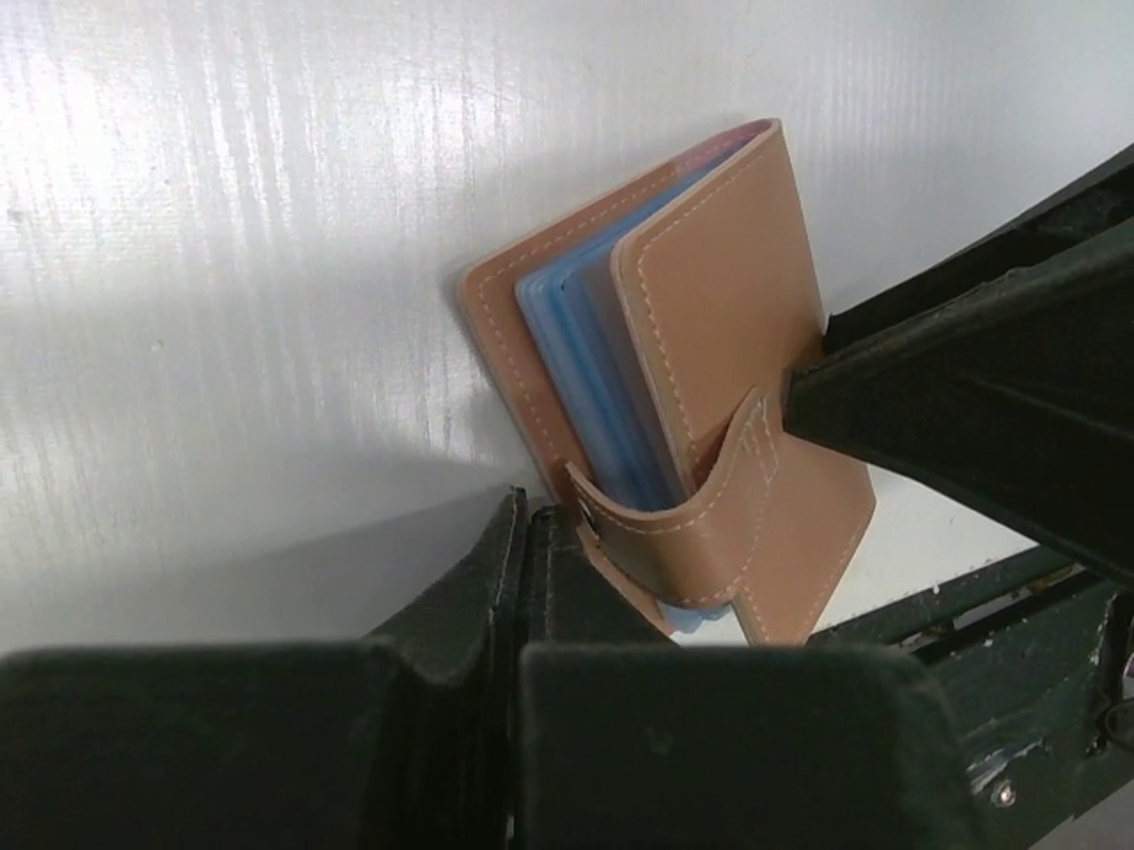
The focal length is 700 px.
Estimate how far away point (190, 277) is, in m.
0.113
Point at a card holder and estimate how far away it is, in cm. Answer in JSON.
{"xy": [714, 275], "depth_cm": 12.7}
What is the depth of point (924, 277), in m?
0.147
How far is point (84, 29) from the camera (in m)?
0.100
